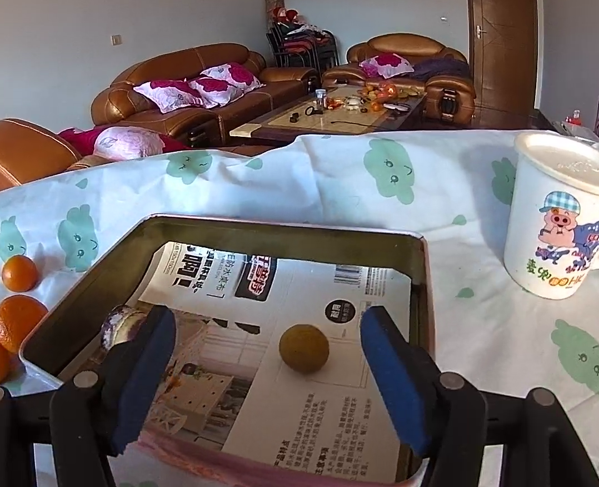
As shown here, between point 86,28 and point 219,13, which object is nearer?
point 86,28

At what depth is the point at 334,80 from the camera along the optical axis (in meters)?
3.214

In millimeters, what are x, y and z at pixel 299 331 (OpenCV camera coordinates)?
(1, 46, 175)

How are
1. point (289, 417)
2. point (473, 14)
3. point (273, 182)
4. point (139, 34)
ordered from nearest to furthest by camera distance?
1. point (289, 417)
2. point (273, 182)
3. point (139, 34)
4. point (473, 14)

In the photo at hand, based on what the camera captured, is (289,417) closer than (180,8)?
Yes

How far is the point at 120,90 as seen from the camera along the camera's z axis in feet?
6.873

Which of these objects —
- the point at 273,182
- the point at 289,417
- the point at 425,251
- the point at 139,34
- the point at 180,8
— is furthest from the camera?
the point at 180,8

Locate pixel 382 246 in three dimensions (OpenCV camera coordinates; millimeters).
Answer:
(53, 2, 214)

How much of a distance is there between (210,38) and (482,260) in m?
3.720

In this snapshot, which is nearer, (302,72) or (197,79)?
(197,79)

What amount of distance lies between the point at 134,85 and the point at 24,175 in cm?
168.3

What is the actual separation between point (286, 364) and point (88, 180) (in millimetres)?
252

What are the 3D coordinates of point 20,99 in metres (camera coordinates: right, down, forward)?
(-1.893, -0.965, 1.593)

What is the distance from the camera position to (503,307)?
0.203 meters

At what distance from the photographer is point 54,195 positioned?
269mm

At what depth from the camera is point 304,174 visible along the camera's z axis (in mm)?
274

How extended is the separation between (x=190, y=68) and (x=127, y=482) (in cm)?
310.6

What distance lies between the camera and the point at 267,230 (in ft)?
0.741

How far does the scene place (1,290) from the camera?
0.777 ft

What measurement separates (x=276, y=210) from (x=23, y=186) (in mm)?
291

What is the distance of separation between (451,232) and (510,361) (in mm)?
130

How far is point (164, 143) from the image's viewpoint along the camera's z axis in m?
1.351

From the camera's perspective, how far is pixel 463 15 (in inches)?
118.88
